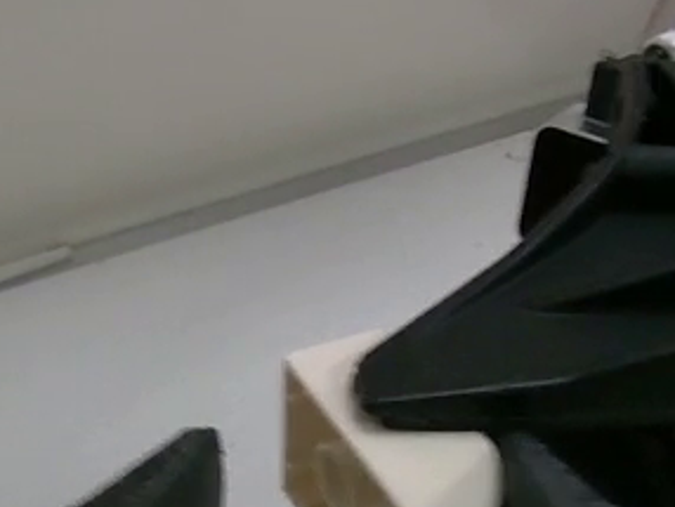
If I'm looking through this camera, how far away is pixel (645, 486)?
173 mm
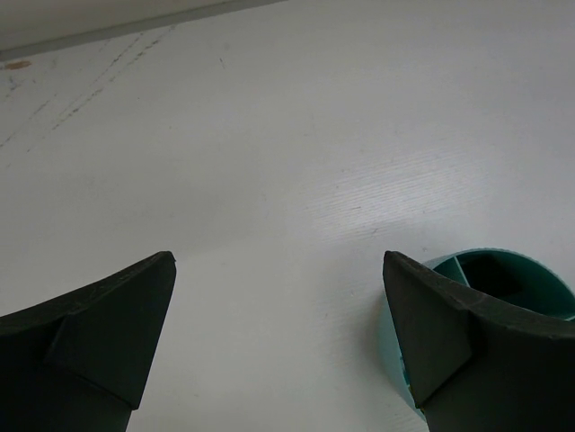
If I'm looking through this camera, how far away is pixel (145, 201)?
373 mm
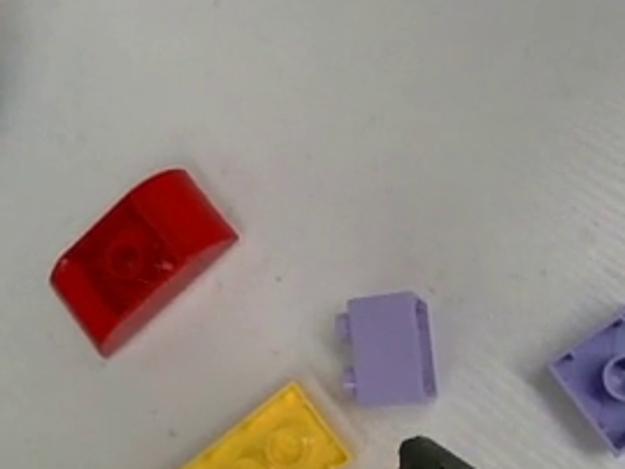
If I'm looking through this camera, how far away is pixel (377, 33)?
310 mm
